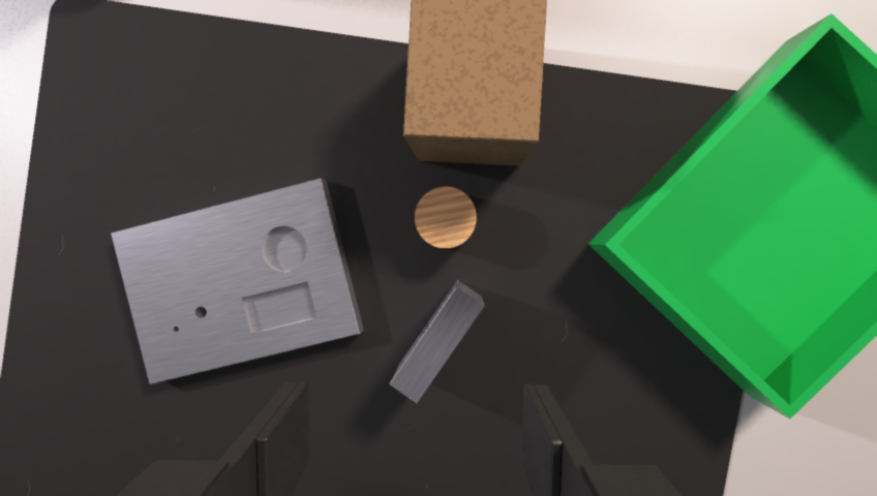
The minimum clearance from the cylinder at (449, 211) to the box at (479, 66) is 0.8 inches.
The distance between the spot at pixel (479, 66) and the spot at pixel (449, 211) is 3.6 inches.
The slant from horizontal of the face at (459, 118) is 0 deg.
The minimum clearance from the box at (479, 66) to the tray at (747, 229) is 2.8 inches.
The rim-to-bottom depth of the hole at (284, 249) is 0.2 inches.
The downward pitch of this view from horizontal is 87 deg.
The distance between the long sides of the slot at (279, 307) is 1.0 inches.
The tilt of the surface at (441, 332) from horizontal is 0 deg.
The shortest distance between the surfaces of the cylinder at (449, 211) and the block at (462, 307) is 0.9 inches.
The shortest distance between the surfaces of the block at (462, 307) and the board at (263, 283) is 1.3 inches.
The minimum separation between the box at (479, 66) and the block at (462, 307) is 3.2 inches.
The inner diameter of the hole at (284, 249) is 1.2 inches.
